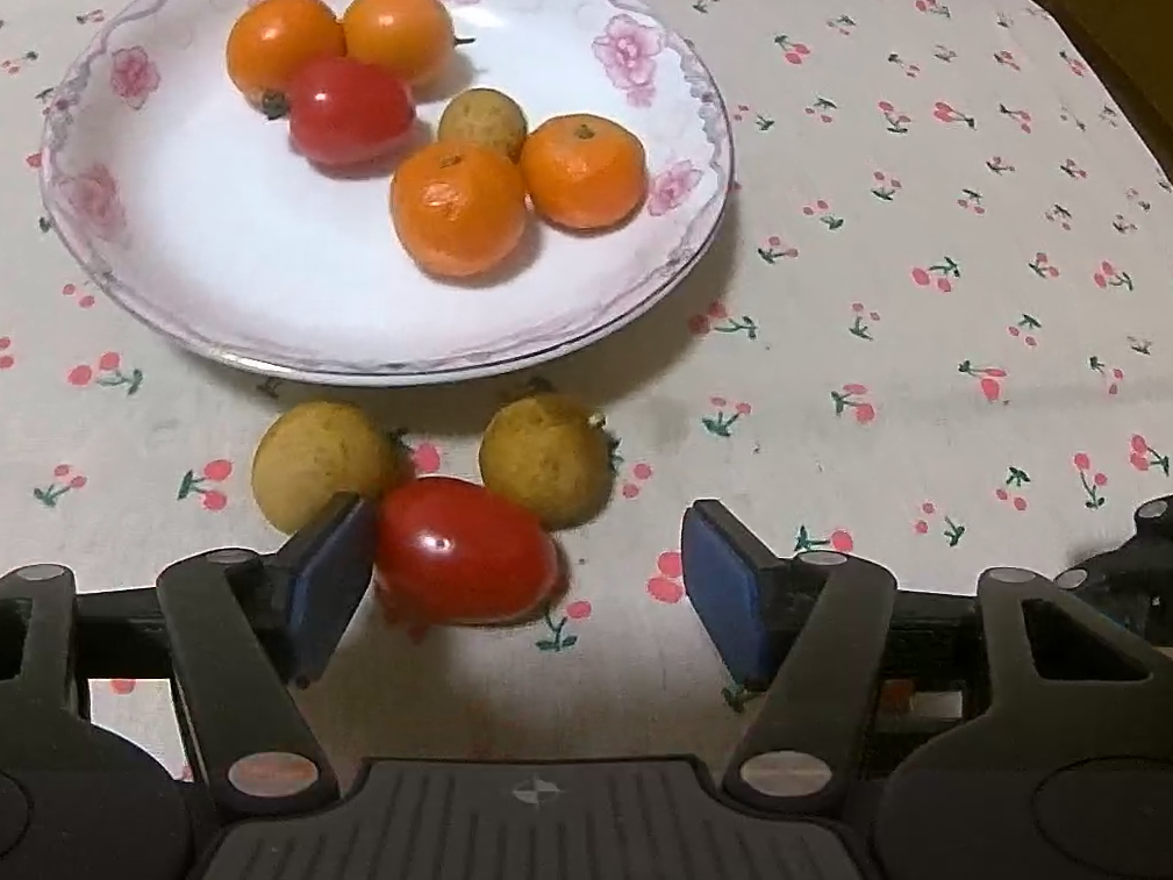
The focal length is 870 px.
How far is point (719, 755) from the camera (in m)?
0.164
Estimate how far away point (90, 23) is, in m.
0.281
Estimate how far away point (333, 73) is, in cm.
22.6
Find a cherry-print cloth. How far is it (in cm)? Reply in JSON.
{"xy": [953, 334], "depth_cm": 24.1}
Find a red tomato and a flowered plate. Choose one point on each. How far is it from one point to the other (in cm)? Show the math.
Red tomato: pixel (463, 553), depth ≈ 15.9 cm
Flowered plate: pixel (185, 202), depth ≈ 22.3 cm
Offset across the image ≈ 11.2 cm
Depth offset = 22.3 - 15.9 = 6.4 cm
Distance = sqrt(offset across the image^2 + depth offset^2) = sqrt(11.2^2 + 6.4^2) = 12.9 cm
